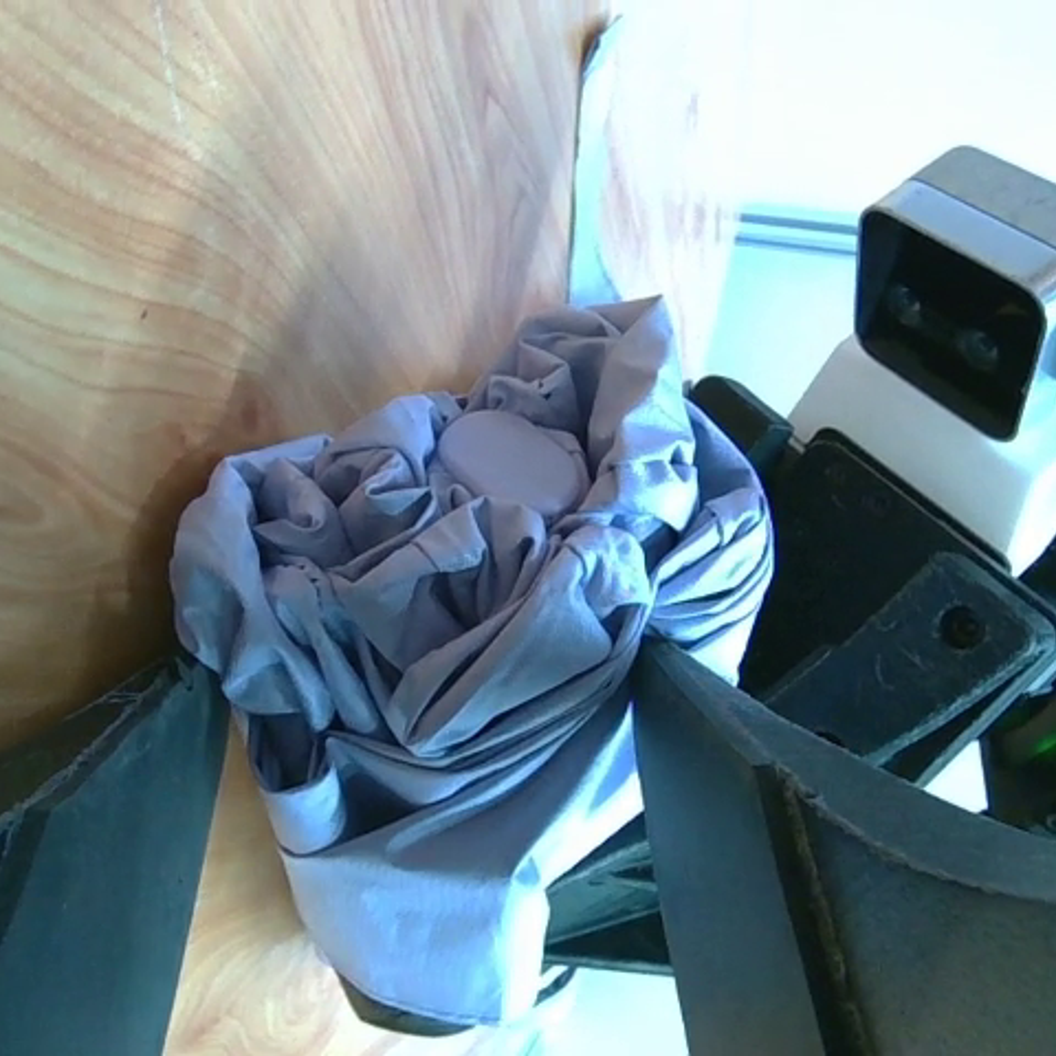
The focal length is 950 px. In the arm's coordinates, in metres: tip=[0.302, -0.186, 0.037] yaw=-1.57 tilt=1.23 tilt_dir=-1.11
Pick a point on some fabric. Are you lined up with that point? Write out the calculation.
Fabric: at (434, 562)
Spot straight below the gripper: (247, 607)
Error right in the image: about -0.016 m, after correcting for the viewing angle (in raw pixels, the point is right of the landing spot)
Error up in the image: about 0.024 m
Image right, in the arm's axes = (cos(yaw), sin(yaw)) = (cos(-1.57), sin(-1.57)) = (0.001, -1.000)
Image up, in the arm's axes = (-sin(yaw), cos(yaw)) = (1.000, 0.001)
Move = error right * image right + error up * image up = -0.016 * (0.001, -1.000) + 0.024 * (1.000, 0.001) = (0.024, 0.016) m
New position = tip + move = (0.302, -0.186) + (0.024, 0.016) = (0.326, -0.170) m
Length of the move = sqrt(0.024^2 + 0.016^2) = 0.029 m
Lined up (within 0.02 m)? 0.029 >= 0.02, so no
